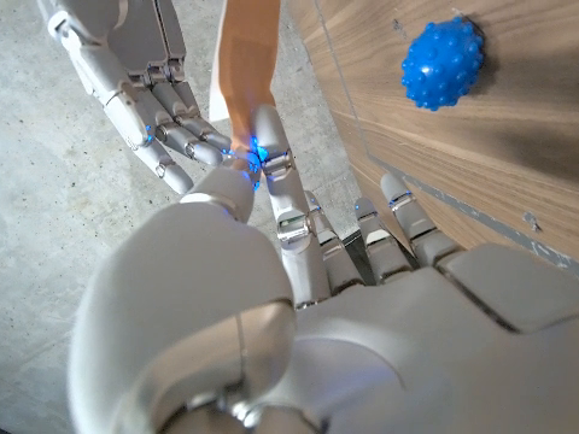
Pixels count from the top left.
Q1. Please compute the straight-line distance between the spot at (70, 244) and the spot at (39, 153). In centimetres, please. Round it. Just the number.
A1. 24

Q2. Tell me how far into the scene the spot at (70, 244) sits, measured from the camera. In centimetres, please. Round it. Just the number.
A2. 84

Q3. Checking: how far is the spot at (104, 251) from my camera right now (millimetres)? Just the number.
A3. 858

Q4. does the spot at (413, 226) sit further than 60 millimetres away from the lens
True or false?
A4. True.

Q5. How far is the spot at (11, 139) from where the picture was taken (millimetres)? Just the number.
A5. 727

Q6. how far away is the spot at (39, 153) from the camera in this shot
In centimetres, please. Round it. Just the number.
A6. 75

